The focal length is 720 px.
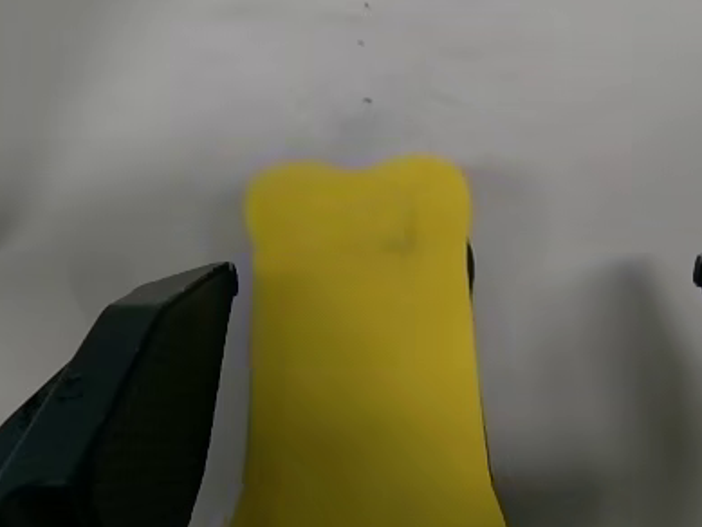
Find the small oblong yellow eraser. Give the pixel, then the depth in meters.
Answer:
(365, 396), 0.097 meters

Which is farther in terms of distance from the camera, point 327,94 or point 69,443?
point 327,94

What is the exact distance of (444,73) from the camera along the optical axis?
131 millimetres

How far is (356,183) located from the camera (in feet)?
0.36

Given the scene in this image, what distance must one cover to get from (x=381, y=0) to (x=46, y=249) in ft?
0.25

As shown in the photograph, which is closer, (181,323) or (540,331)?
(181,323)

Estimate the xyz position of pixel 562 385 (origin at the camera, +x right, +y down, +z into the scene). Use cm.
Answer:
(3.3, 1.9, 11.0)

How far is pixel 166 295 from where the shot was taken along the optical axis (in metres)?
0.08

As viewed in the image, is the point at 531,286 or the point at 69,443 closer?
the point at 69,443

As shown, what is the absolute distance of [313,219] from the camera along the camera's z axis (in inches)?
4.21

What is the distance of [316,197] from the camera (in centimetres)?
10.9

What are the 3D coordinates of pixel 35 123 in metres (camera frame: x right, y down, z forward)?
(-0.057, -0.025, 0.130)

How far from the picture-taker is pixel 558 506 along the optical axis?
0.10 meters

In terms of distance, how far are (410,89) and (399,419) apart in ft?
0.21

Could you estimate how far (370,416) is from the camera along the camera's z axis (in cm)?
9.6

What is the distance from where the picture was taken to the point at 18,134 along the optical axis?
129 millimetres

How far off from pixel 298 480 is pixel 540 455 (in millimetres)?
37

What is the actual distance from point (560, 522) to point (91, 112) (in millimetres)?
105
